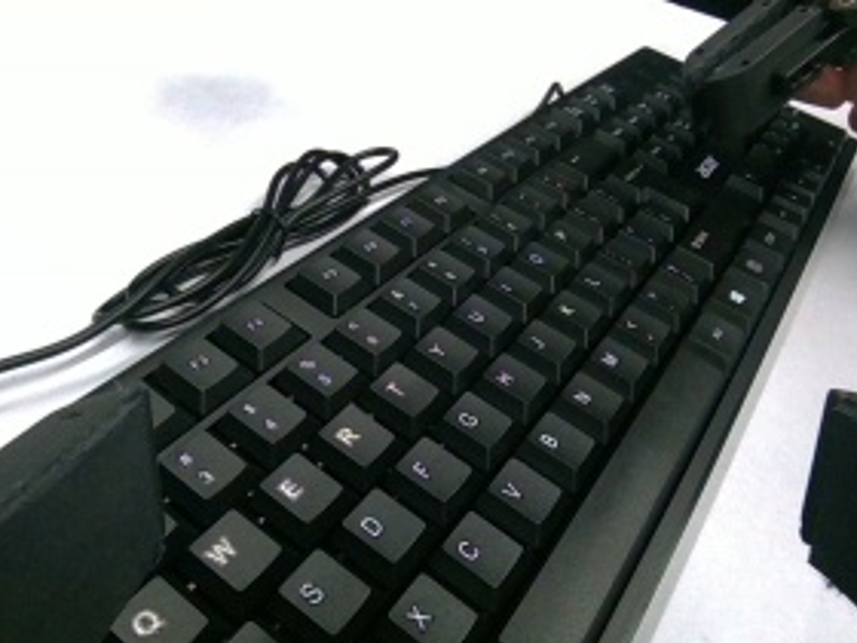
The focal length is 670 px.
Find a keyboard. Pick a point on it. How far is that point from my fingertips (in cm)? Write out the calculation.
Where the fingertips would meet: pixel (482, 405), depth: about 11.2 cm
Keyboard: pixel (442, 414), depth: about 16.8 cm
Forward = object depth - fingertip depth = 16.8 - 11.2 = 5.6 cm
Right of the fingertips: about -0.5 cm
Down from the fingertips: about 0.6 cm
Total distance = sqrt(forward^2 + right^2 + down^2) = sqrt(5.6^2 + (-0.5)^2 + 0.6^2) = 5.7 cm
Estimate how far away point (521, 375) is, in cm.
17.7
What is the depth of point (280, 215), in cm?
22.9
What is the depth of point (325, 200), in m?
0.23
